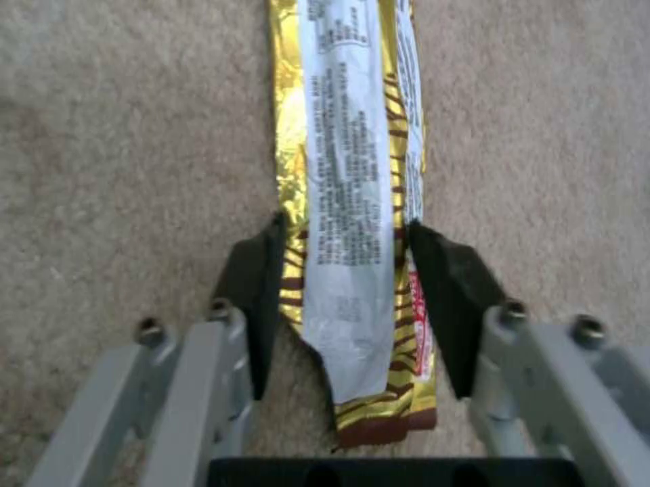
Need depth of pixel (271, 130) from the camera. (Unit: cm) Approx. 13.5 cm
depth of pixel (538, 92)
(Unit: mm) Approx. 209 mm
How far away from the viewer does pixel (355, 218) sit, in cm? Approx. 12.9 cm
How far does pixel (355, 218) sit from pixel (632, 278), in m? Approx. 0.243 m
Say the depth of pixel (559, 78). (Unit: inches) Approx. 8.9 in
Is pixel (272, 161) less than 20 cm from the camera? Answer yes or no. Yes
